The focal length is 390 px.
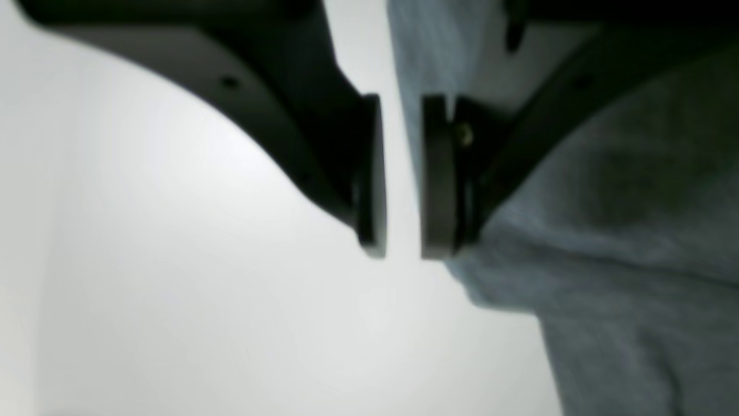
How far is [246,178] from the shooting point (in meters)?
0.214

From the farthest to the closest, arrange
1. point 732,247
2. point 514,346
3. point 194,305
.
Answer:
point 194,305
point 514,346
point 732,247

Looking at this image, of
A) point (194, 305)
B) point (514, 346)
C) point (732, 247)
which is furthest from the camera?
point (194, 305)

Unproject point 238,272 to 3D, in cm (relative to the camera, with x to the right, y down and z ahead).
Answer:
(-7.1, 3.5, 22.5)

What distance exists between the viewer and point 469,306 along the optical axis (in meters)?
0.191

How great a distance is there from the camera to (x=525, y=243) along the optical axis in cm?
17.6

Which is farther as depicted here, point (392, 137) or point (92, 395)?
point (92, 395)

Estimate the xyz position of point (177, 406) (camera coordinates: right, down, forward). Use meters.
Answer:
(-0.113, 0.117, 0.254)

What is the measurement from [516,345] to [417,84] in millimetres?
131

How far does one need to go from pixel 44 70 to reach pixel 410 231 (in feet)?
0.739

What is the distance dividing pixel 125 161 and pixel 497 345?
221 mm

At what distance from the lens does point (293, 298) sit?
218 millimetres

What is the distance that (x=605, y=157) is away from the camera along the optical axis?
157 millimetres

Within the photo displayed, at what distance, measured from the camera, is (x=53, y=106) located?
24.1 centimetres

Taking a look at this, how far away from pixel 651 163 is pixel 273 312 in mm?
196

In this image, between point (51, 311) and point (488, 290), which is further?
point (51, 311)

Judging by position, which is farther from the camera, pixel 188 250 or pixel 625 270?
pixel 188 250

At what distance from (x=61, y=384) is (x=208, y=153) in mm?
192

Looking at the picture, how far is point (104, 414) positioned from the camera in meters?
0.272

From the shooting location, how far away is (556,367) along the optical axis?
0.597ft

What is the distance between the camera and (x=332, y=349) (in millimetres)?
217

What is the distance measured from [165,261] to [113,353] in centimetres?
7.3

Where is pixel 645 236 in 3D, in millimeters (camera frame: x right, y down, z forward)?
(116, 12, 158)
